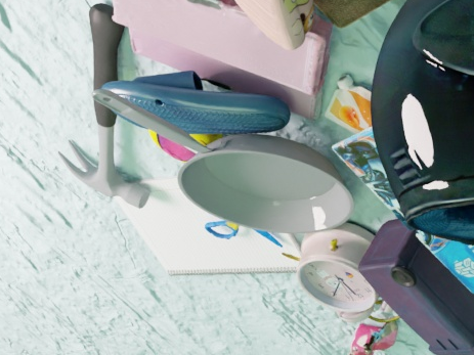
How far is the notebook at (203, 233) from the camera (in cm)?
124.4
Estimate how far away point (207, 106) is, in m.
0.983
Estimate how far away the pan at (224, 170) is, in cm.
101.4
